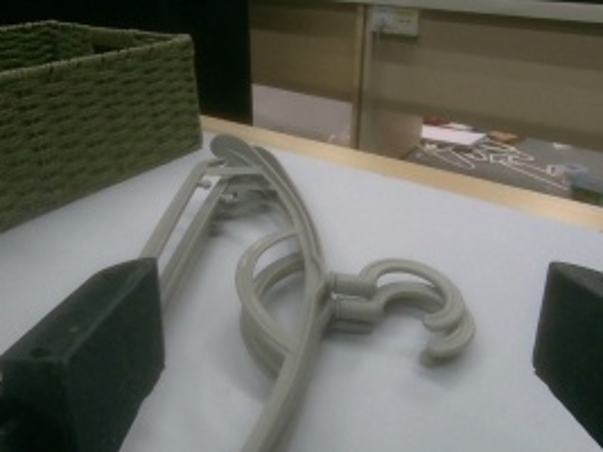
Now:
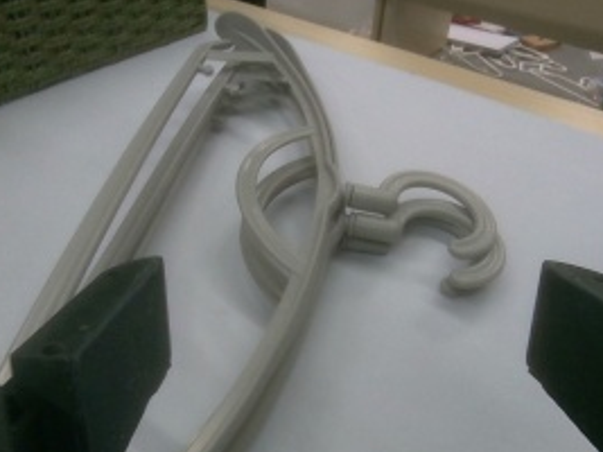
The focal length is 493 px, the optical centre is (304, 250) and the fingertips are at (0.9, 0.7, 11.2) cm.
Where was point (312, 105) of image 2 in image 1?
[298, 207]
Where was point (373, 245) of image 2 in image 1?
[358, 325]
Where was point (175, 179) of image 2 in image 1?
[179, 279]
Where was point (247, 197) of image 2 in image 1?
[245, 289]
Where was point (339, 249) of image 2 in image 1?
[328, 331]
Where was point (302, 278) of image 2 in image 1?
[296, 354]
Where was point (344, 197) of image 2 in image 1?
[329, 285]
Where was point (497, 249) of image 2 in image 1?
[467, 320]
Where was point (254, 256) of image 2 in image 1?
[253, 339]
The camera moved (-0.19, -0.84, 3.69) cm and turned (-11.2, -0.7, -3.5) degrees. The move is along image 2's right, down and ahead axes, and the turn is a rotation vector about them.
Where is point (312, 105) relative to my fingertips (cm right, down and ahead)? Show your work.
Same point in image 1: (298, 207)
Lens distortion: small
With the camera's turn undone = (298, 207) rotated by (11.2, 0.7, 3.5) degrees = (310, 107)
Shift in x = 310 - 312 = -2 px, too small to triangulate
Depth by eye ~ 32.7 cm
Right of the camera = (x - centre x) * depth / focal length = (312 - 304) * 32.7 / 493 = 0.5 cm
Down from the camera = (y - centre y) * depth / focal length = (105 - 250) * 32.7 / 493 = -9.6 cm
Offset = (right, down, depth) - fingertips = (0.5, -9.6, 32.7) - (0.9, 0.7, 11.2) = (-0.4, -10.3, 21.5) cm
Between the fingers? no
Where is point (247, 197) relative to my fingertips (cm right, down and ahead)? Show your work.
Same point in image 1: (245, 289)
Lens distortion: small
With the camera's turn undone = (245, 289) rotated by (11.2, 0.7, 3.5) degrees = (252, 189)
Shift in y = 189 - 197 = -8 px, too small to triangulate
Depth by eye ~ 25.6 cm
Right of the camera = (x - centre x) * depth / focal length = (247 - 304) * 25.6 / 493 = -3.0 cm
Down from the camera = (y - centre y) * depth / focal length = (197 - 250) * 25.6 / 493 = -2.8 cm
Offset = (right, down, depth) - fingertips = (-3.0, -2.8, 25.6) - (0.9, 0.7, 11.2) = (-3.9, -3.5, 14.4) cm
Between the fingers? no
